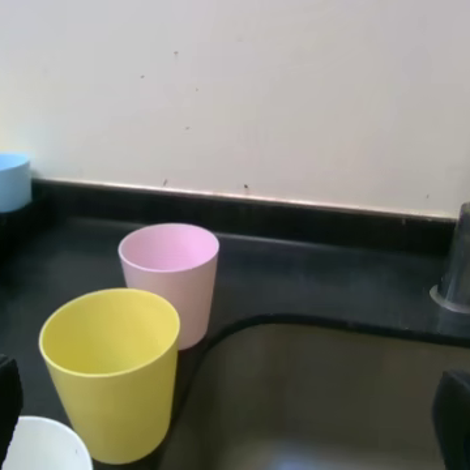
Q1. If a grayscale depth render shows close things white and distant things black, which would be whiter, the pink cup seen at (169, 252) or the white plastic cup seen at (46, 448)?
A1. the white plastic cup

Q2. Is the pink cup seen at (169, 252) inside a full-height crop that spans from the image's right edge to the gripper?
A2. no

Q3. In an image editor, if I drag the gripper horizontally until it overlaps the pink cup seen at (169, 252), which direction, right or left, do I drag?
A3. left

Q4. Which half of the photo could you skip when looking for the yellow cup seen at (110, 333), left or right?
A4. right

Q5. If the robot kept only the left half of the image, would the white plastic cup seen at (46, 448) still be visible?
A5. yes

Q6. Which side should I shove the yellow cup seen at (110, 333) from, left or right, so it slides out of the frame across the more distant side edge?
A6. left

